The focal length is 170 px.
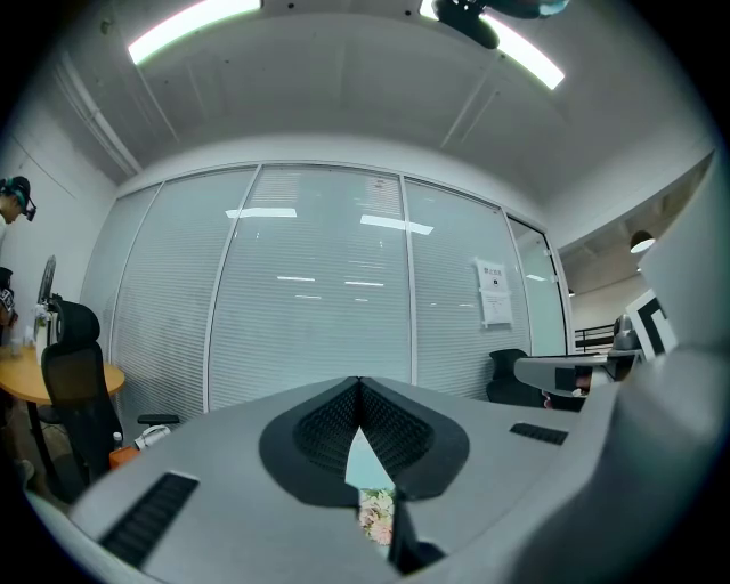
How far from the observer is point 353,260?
3.216 ft

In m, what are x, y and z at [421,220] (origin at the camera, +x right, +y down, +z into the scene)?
(0.413, -0.511, 1.156)

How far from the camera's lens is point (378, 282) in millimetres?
970

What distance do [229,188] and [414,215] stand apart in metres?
1.408

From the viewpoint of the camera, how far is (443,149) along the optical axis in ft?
4.911

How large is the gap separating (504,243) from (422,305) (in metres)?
1.118

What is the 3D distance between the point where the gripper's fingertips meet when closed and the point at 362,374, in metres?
0.805

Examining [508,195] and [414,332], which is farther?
[508,195]

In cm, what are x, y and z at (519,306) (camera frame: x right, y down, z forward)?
(129.2, 12.2, 114.5)

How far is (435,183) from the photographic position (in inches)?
50.37

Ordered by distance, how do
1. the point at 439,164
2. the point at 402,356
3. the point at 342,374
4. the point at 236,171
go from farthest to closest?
the point at 439,164 → the point at 236,171 → the point at 402,356 → the point at 342,374

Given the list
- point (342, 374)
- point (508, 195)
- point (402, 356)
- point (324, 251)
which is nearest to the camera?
point (342, 374)

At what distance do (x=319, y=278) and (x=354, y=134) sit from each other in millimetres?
1522

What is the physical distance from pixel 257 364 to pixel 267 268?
51.9cm

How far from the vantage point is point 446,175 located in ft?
4.505

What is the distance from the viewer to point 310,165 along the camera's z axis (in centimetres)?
113.7

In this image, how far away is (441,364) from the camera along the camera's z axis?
3.008ft

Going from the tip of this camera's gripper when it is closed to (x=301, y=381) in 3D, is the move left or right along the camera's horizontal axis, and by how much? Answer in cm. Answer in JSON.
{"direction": "left", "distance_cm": 31.6}

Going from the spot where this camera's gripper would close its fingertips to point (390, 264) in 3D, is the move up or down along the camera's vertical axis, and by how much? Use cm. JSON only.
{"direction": "up", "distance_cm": 21.8}

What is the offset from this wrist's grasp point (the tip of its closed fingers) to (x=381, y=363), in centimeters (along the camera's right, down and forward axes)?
(8.4, 32.1, 74.8)

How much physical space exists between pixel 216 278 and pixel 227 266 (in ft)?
0.331

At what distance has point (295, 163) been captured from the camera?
111.2cm

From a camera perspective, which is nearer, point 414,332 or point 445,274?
point 414,332

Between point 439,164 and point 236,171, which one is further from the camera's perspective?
point 439,164

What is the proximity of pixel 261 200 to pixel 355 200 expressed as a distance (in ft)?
2.131

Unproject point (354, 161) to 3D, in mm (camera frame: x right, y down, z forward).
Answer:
(-80, -1067, 1214)

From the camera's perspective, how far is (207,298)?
797 mm
